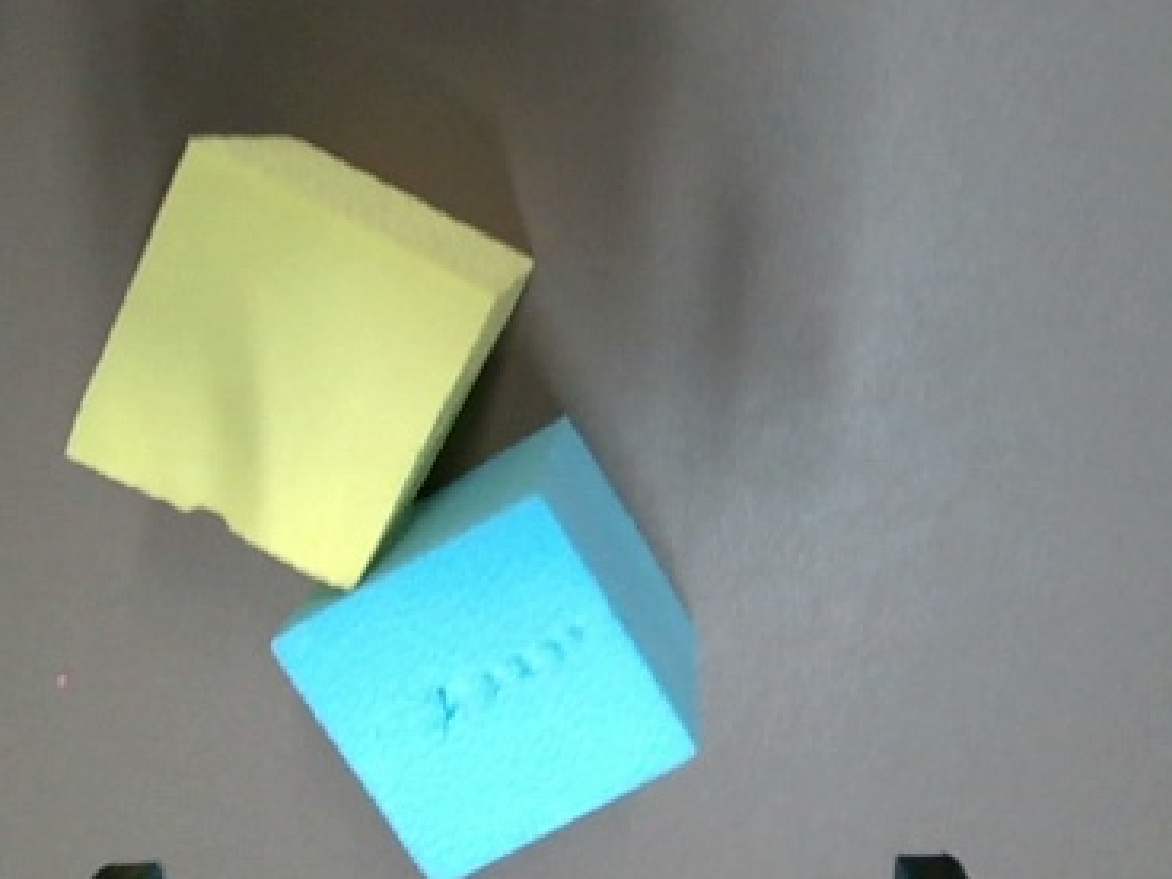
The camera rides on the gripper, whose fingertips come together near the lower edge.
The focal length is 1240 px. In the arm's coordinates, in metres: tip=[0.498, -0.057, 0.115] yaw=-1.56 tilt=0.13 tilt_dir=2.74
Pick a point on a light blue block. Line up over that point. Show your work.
Light blue block: at (498, 679)
Spot straight below the gripper: (571, 676)
Error right in the picture ≈ -0.013 m
Error up in the picture ≈ 0.000 m
Picture right, in the arm's axes = (cos(yaw), sin(yaw)) = (cos(-1.56), sin(-1.56)) = (0.011, -1.000)
Picture up, in the arm's axes = (-sin(yaw), cos(yaw)) = (1.000, 0.011)
Move = error right · picture right + error up · picture up = -0.013 · (0.011, -1.000) + 0.000 · (1.000, 0.011) = (0.000, 0.013) m
Target = tip + move = (0.498, -0.057) + (0.000, 0.013) = (0.498, -0.044) m
Length of the move = √(0.000² + 0.013²) = 0.013 m
Lined up to begin with (within 0.02 m)? 0.013 < 0.02, so yes
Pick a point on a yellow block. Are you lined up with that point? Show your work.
Yellow block: at (307, 326)
Spot straight below the gripper: (571, 676)
Error right in the picture ≈ -0.044 m
Error up in the picture ≈ 0.064 m
Picture right, in the arm's axes = (cos(yaw), sin(yaw)) = (cos(-1.56), sin(-1.56)) = (0.011, -1.000)
Picture up, in the arm's axes = (-sin(yaw), cos(yaw)) = (1.000, 0.011)
Move = error right · picture right + error up · picture up = -0.044 · (0.011, -1.000) + 0.064 · (1.000, 0.011) = (0.064, 0.045) m
Target = tip + move = (0.498, -0.057) + (0.064, 0.045) = (0.562, -0.012) m
Length of the move = √(0.064² + 0.045²) = 0.078 m
Lined up (within 0.02 m)? 0.078 ≥ 0.02, so no
